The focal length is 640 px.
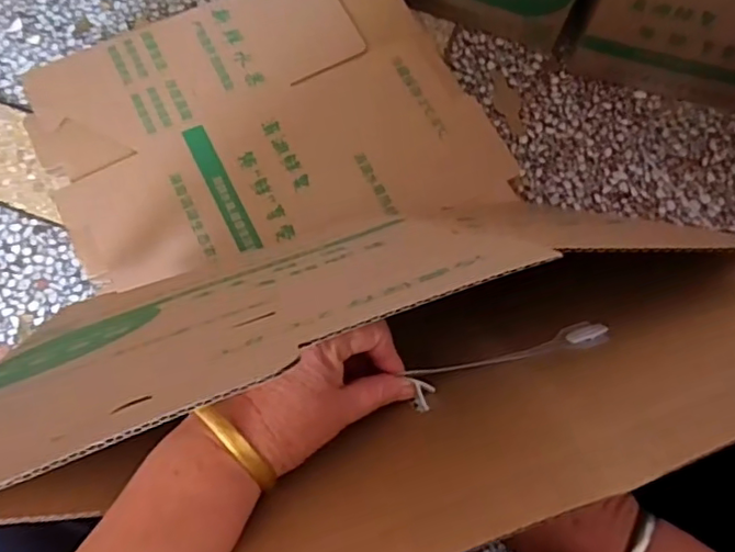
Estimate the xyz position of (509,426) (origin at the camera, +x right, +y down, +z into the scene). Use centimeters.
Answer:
(7.3, 7.7, 33.2)

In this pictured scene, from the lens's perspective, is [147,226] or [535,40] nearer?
[147,226]

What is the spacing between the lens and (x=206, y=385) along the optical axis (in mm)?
254

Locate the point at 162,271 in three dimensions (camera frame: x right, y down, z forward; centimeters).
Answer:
(-25.2, -0.6, 78.8)

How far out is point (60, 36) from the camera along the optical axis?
1054mm

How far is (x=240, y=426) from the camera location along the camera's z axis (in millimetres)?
306

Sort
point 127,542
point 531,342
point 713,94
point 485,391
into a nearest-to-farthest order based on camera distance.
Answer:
point 127,542, point 485,391, point 531,342, point 713,94

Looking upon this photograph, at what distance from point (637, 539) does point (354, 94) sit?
0.684m

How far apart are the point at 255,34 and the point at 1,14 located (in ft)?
1.638

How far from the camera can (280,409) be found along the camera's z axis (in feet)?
1.023

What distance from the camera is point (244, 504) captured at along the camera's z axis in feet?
0.994

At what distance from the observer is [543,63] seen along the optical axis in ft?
3.407

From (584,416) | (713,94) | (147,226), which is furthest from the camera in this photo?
(713,94)

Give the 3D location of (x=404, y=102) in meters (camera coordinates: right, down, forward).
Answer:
(0.050, -0.236, 0.860)

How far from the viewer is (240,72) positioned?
87.6 centimetres

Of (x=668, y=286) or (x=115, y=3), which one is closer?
(x=668, y=286)

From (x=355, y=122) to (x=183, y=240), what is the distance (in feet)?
0.904

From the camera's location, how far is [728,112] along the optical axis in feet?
3.339

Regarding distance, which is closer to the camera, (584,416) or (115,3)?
(584,416)

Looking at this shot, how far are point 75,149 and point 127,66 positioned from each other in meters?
0.141

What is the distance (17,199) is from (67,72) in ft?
0.725

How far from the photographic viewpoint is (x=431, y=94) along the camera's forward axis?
875mm

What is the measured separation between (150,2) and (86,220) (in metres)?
0.478
